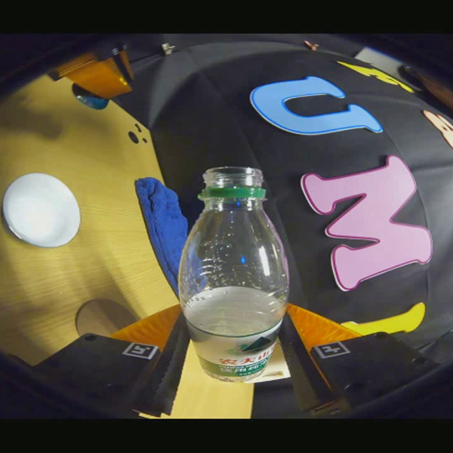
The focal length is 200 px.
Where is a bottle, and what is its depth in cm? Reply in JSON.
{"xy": [234, 268], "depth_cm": 9.8}
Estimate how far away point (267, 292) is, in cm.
10.2
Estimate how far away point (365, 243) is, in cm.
47.4
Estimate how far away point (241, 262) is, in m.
0.099
